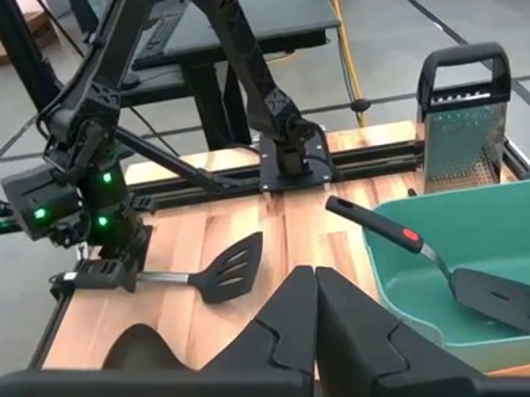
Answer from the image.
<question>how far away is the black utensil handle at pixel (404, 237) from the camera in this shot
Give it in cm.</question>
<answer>49.4</answer>
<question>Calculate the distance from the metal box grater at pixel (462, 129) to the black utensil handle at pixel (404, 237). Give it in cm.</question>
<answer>21.1</answer>
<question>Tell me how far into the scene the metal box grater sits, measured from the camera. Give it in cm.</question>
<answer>60.3</answer>
